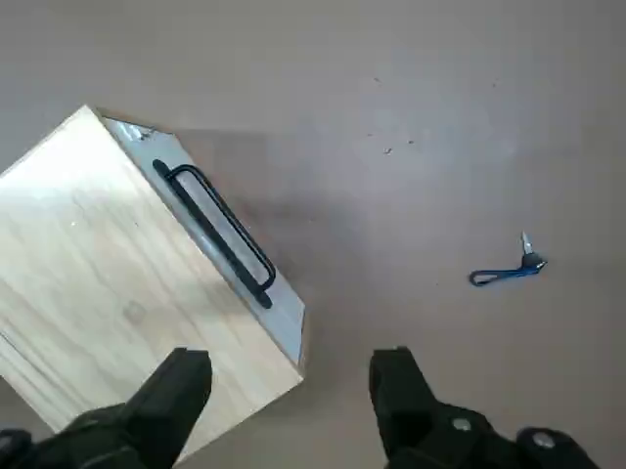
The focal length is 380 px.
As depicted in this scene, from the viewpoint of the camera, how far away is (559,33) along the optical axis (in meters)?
0.522

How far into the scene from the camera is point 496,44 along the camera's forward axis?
1.726 ft

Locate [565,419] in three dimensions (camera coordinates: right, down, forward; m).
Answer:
(0.417, 0.303, 0.626)

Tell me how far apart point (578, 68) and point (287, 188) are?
44.7cm

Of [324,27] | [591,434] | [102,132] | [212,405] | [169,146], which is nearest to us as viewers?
[102,132]

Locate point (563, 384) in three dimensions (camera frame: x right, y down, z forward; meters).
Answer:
(0.406, 0.240, 0.614)

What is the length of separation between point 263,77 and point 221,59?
0.065 metres

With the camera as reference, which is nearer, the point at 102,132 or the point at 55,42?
the point at 102,132

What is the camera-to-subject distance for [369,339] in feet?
1.995

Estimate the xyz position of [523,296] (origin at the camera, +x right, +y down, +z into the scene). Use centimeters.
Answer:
(32.6, 9.1, 59.0)

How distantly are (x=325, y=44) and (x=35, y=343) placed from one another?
20.17 inches

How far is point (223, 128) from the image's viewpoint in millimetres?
555

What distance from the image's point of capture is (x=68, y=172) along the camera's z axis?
36.4 centimetres

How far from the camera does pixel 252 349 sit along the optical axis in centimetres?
39.1

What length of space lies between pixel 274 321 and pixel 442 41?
446 millimetres

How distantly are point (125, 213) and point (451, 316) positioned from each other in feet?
1.591

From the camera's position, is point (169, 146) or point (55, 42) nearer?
point (169, 146)

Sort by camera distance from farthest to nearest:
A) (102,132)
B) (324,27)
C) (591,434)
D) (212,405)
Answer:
(591,434)
(324,27)
(212,405)
(102,132)

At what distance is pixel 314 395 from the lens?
62.8 cm

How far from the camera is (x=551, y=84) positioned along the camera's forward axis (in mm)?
534

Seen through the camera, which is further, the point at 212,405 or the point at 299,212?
the point at 299,212

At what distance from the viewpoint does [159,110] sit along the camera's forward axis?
553mm

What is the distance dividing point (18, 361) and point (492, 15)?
0.724 metres
